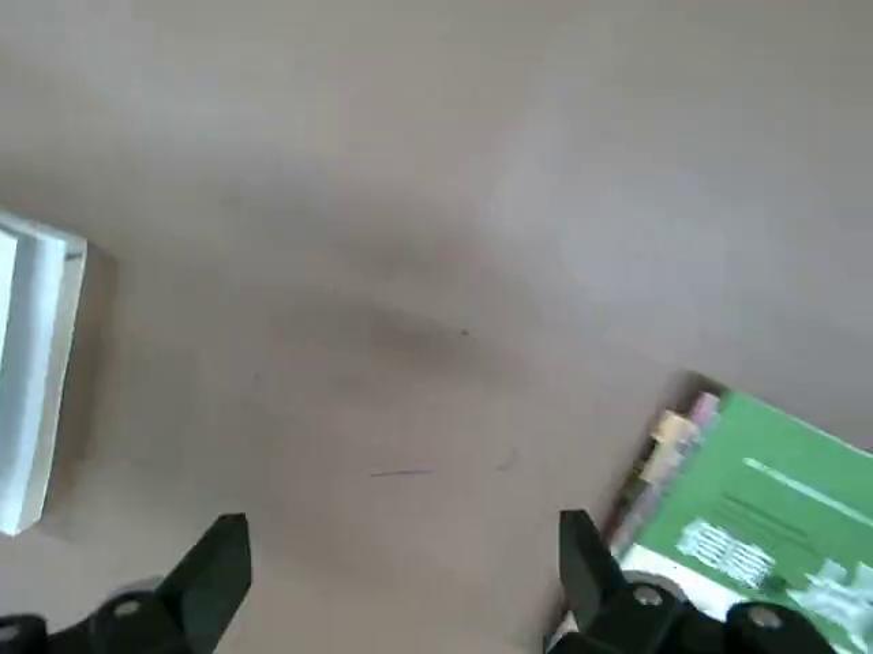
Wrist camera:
How much up or down, in end-effector terms, separates the jaws' aim from the book at [761, 518] (inches)?
Answer:
It's 3.1 inches down.
Teleop check — nudging the hand 13 inches forward, would it still be short of the book at [761, 518]?
Answer:
No.
gripper has to go right for the book at [761, 518]?
Answer:
Yes.
